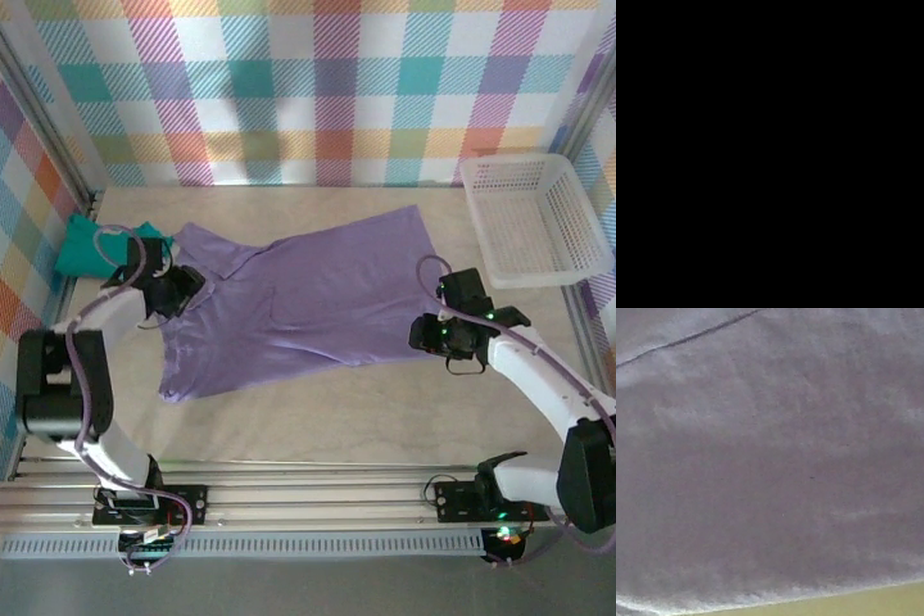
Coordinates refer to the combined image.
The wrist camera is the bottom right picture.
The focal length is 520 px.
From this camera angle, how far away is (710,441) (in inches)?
7.53

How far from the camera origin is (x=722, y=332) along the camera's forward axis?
0.621 ft

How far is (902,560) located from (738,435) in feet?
0.236

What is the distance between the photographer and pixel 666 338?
198mm

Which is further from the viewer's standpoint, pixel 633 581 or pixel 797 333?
pixel 633 581

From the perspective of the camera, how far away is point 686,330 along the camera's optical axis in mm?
195

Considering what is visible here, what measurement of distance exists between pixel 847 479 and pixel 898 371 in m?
0.039

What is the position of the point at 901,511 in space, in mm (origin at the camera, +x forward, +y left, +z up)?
(166, -43, -16)

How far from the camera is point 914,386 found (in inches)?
6.46

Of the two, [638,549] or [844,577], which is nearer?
[844,577]

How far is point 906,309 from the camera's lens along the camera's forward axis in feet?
0.541

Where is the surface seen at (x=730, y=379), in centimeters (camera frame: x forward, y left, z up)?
(18.8, 1.4, 2.9)

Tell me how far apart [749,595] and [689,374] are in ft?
0.274

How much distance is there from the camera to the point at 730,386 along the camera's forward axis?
18.8 centimetres

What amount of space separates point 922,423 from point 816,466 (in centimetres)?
3.8

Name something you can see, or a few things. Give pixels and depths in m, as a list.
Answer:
- t-shirt [801,413]: 0.178 m

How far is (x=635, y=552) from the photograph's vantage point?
204 millimetres

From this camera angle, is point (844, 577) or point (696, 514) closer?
point (844, 577)
